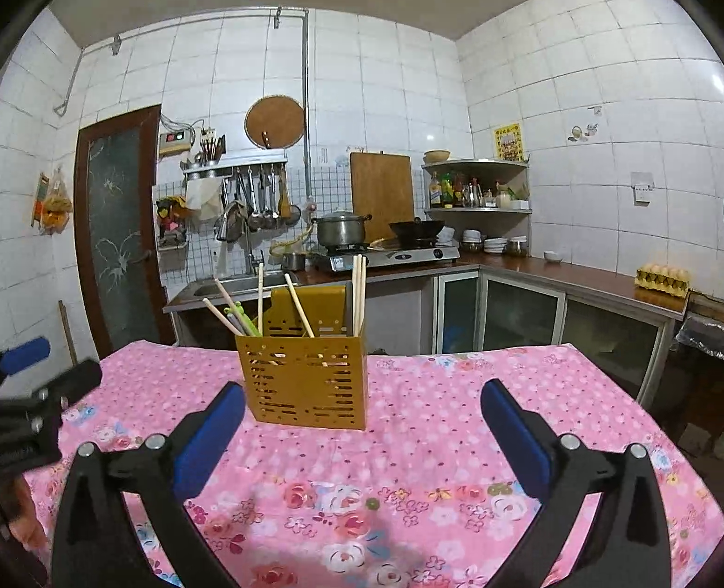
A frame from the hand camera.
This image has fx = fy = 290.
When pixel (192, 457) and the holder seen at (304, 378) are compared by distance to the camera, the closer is pixel (192, 457).
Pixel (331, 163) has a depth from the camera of 1624 millimetres.
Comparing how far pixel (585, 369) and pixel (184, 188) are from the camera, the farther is pixel (184, 188).
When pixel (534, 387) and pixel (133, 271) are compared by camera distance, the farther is pixel (133, 271).
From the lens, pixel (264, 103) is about 1369 millimetres away.
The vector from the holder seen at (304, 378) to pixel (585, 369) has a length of 476 millimetres.
